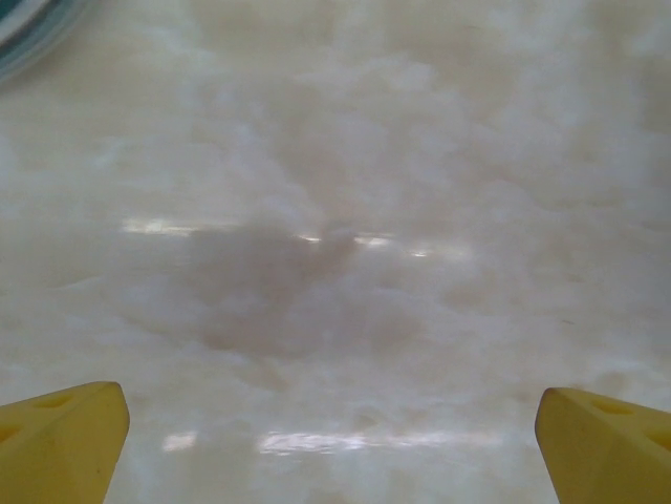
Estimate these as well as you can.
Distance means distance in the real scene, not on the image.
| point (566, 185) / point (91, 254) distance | 9.9 inches |
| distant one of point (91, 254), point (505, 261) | Point (505, 261) |
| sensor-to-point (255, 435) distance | 8.8 inches |
